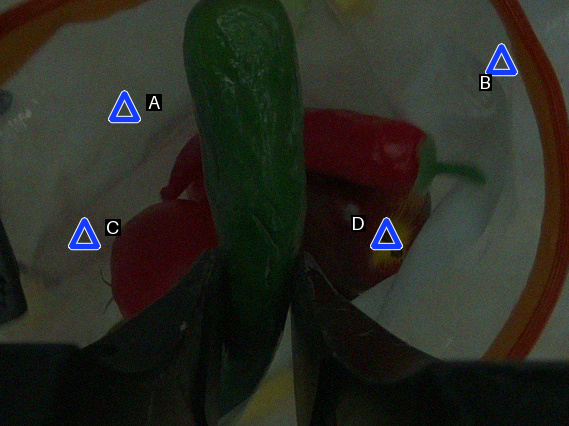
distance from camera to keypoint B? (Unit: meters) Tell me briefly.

Keypoint B lies at roughly 0.302 metres from the camera.

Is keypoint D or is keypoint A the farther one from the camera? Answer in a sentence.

Measured from the camera, the farther of keypoint D and keypoint A is keypoint A.

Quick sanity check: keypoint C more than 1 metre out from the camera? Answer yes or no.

No.

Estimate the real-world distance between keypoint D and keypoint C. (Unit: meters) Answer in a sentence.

The vector from keypoint D to keypoint C has a length of 0.314 metres.

